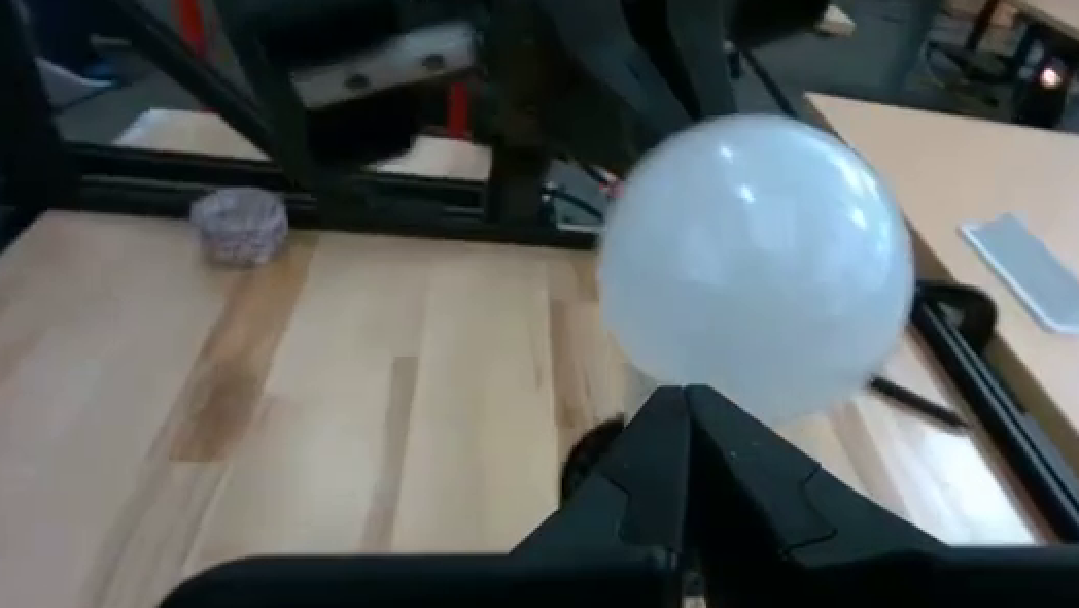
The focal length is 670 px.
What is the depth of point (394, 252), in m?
0.536
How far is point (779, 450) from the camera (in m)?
0.079
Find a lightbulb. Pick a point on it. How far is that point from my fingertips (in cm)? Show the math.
Where the fingertips would meet: pixel (702, 414), depth ≈ 10.9 cm
Lightbulb: pixel (756, 273), depth ≈ 11.3 cm
Forward = object depth − fingertip depth = 11.3 − 10.9 = 0.4 cm
Right of the fingertips ≈ 1.0 cm
Down from the fingertips ≈ -2.3 cm
Distance = √(forward² + right² + down²) = √(0.4² + 1.0² + (-2.3)²) = 2.5 cm
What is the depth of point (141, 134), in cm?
58.8
